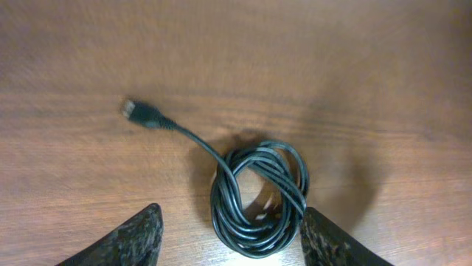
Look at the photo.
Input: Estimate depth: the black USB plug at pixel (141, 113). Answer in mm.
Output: 220 mm
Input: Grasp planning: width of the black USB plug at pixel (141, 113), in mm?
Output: 20 mm
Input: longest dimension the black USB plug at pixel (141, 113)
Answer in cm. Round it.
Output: 5 cm
